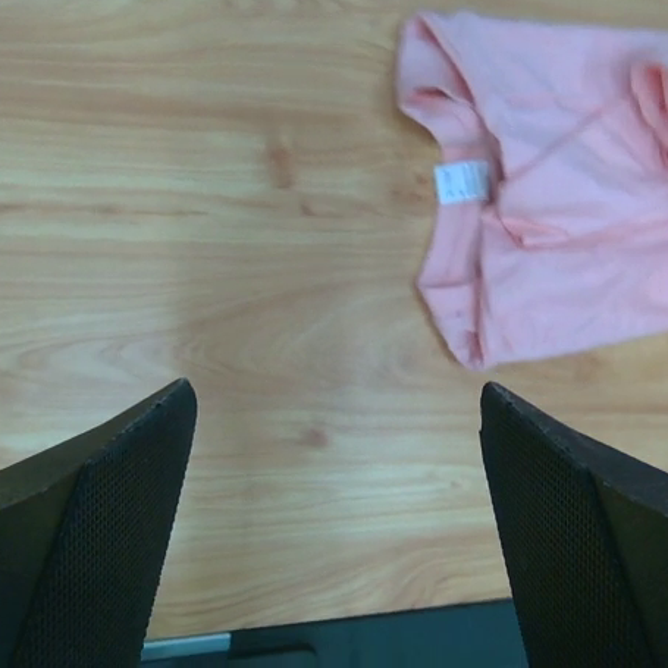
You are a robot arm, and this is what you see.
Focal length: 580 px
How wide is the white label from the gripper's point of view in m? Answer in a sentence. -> The real-world width of the white label is close to 0.035 metres.
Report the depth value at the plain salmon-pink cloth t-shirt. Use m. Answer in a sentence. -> The plain salmon-pink cloth t-shirt is at a depth of 0.402 metres.
